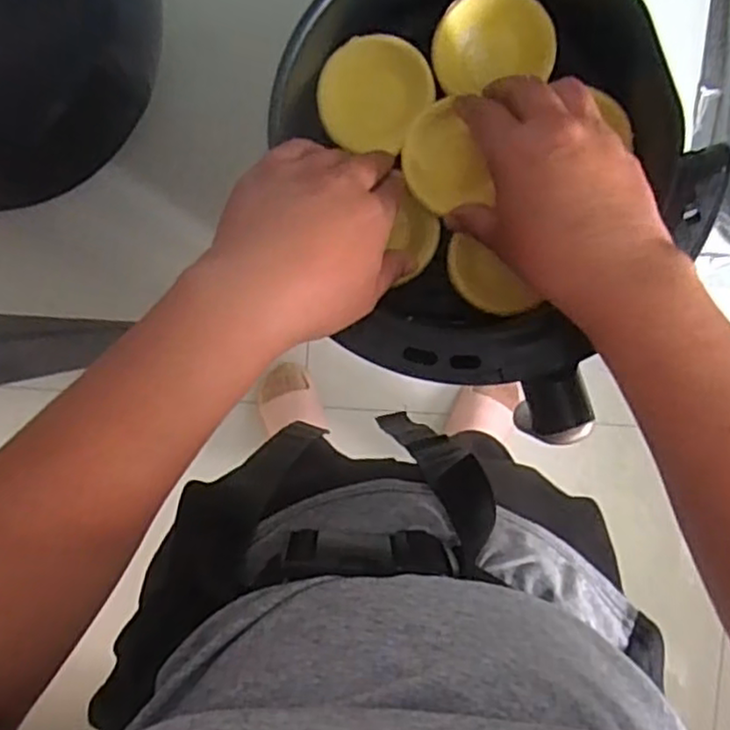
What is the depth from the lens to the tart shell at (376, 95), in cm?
41.6
